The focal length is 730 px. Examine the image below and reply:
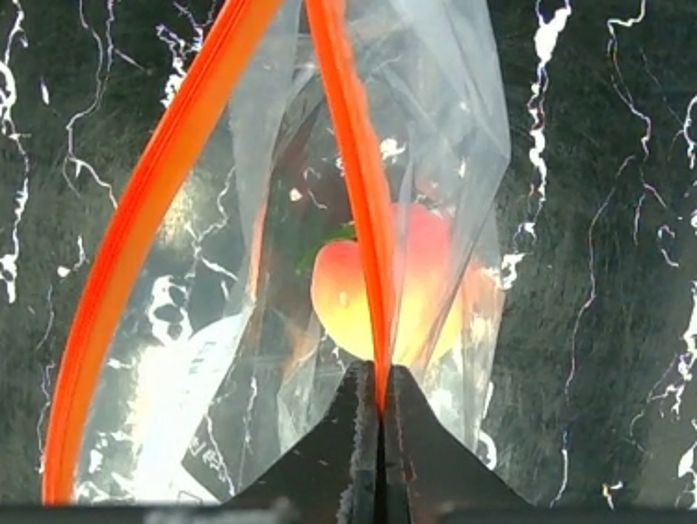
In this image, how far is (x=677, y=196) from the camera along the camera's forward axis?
0.373 metres

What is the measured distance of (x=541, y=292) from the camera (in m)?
0.386

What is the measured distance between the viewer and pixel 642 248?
37.8 centimetres

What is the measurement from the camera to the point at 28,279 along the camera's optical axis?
0.411 meters

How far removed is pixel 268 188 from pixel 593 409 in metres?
0.215

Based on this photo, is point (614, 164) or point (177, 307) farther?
point (177, 307)

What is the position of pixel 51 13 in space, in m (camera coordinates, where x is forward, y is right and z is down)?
(0.389, -0.154, -0.129)

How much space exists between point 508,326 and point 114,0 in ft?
0.879

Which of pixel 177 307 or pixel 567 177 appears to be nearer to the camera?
pixel 567 177

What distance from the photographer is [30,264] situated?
0.410 m

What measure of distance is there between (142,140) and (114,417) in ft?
0.510

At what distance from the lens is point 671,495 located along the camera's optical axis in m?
0.395

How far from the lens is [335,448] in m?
0.098

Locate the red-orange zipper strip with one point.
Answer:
(344, 110)

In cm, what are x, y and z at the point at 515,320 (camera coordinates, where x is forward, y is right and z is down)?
(39.0, 9.1, 3.2)

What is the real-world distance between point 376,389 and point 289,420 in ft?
0.934

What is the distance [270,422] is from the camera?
16.06 inches
